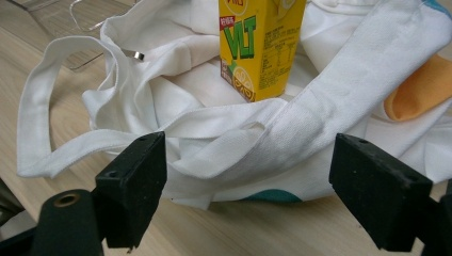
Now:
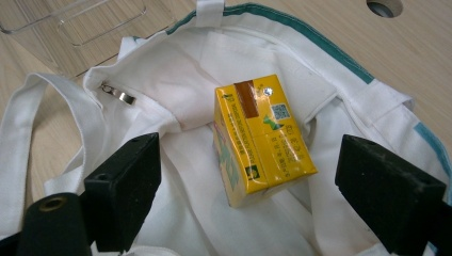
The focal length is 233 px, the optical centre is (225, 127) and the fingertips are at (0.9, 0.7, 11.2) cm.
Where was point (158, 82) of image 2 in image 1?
[160, 43]
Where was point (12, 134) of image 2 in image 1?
[31, 110]
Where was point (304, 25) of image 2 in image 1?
out of view
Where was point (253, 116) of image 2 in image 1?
out of view
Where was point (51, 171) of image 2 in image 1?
[74, 132]
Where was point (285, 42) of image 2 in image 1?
out of view
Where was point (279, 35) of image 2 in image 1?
out of view
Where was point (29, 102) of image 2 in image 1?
[45, 82]
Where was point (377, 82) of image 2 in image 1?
out of view
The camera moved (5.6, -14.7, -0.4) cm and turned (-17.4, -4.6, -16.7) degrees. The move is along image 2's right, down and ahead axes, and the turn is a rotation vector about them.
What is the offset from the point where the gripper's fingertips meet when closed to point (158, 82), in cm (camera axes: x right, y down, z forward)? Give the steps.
In image 1: (160, 43)
Lens distortion: small
With the camera's turn undone = (160, 43) rotated by (17.4, 4.6, 16.7) degrees = (212, -63)
Parallax in y = -63 - 82 = -145 px
Pixels from centre = -63 - 127 = -190 px
Depth = (focal length * move down - pixels from centre * move ahead) / parallax = (233 * (-14.7) - (-190) * (-0.4)) / (-145) = (-3425.1 - 76) / (-145) = -3501.1 / (-145) = 24.1 cm
Right of the camera = (x - centre x) * depth / focal length = (158 - 225) * 24.1 / 233 = -6.9 cm
Down from the camera = (y - centre y) * depth / focal length = (82 - 127) * 24.1 / 233 = -4.7 cm
Offset = (right, down, depth) - fingertips = (-6.9, -4.7, 24.1) - (0.9, 0.7, 11.2) = (-7.8, -5.4, 12.9) cm
Between the fingers? no
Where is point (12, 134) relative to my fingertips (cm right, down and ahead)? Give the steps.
In image 1: (31, 110)
Lens distortion: small
With the camera's turn undone = (31, 110) rotated by (17.4, 4.6, 16.7) degrees = (66, -18)
Parallax in y = -18 - 134 = -152 px
Pixels from centre = -18 - 127 = -145 px
Depth = (focal length * move down - pixels from centre * move ahead) / parallax = (233 * (-14.7) - (-145) * (-0.4)) / (-152) = (-3425.1 - 58) / (-152) = -3483.1 / (-152) = 22.9 cm
Right of the camera ≈ -21.2 cm
Down from the camera ≈ 0.7 cm
Offset = (right, down, depth) - fingertips = (-21.2, 0.7, 22.9) - (0.9, 0.7, 11.2) = (-22.1, 0.0, 11.7) cm
Between the fingers? no
